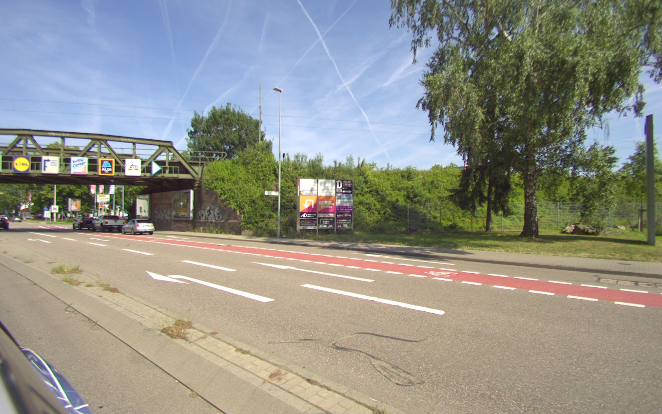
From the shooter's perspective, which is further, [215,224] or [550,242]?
[215,224]

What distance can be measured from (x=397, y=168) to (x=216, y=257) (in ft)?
87.8

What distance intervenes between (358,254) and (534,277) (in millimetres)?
7004

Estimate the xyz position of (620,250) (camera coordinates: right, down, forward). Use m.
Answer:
(11.44, 1.69, 13.38)

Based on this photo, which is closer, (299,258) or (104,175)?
(299,258)

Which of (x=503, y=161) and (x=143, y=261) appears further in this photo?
(x=503, y=161)

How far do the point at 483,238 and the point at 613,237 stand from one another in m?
6.25

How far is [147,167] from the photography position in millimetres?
32865

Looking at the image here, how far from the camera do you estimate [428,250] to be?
15.5 meters

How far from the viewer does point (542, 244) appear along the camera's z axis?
52.5ft

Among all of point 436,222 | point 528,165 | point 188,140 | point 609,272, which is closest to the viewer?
point 609,272

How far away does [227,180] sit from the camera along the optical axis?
30.7 metres

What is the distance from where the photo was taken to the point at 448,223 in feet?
97.2

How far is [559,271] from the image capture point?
34.2 ft

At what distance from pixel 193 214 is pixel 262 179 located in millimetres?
7631

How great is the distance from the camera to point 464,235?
22.6m

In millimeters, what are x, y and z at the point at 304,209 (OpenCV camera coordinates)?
(-1507, 261, 23842)

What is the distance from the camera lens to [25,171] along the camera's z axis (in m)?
29.9

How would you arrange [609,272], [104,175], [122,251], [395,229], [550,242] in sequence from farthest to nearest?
[104,175], [395,229], [550,242], [122,251], [609,272]

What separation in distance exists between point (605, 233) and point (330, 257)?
55.3 feet

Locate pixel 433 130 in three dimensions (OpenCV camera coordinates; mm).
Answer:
(4735, -3201, 15100)

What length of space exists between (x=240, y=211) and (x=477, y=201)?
60.0 ft

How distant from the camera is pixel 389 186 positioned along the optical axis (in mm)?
33670
